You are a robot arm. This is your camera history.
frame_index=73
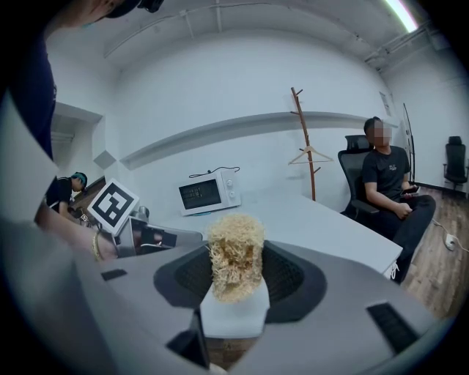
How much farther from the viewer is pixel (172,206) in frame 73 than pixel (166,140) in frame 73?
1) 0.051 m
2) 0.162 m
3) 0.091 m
2
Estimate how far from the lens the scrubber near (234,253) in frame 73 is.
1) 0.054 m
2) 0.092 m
2
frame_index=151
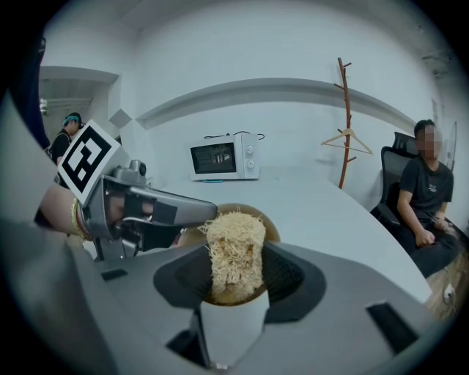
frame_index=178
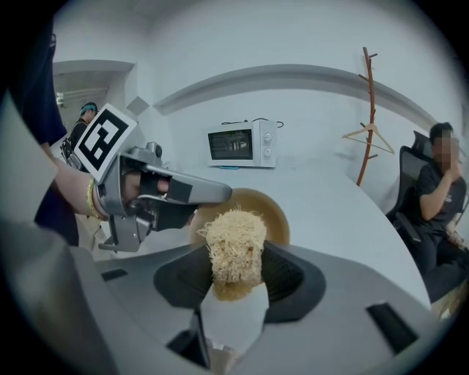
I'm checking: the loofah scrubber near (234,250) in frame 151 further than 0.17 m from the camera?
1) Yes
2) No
2
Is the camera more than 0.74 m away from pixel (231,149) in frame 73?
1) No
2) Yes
2
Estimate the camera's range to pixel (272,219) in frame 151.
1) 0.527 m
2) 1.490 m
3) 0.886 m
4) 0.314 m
4
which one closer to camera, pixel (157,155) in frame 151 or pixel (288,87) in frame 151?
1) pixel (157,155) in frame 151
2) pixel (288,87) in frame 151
2
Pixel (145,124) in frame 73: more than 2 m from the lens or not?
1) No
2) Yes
1
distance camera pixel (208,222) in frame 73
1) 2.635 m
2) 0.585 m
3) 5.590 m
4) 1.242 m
2
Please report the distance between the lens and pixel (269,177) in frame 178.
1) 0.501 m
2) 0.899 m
1
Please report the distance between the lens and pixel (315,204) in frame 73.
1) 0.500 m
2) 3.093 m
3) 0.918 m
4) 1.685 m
1
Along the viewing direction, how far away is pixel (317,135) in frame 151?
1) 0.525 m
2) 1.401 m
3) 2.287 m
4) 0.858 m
4
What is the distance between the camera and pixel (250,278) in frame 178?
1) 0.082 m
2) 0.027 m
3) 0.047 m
1
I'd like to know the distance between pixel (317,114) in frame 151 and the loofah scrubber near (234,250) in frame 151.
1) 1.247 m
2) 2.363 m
1
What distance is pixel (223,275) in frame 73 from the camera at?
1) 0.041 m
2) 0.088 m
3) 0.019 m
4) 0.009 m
2
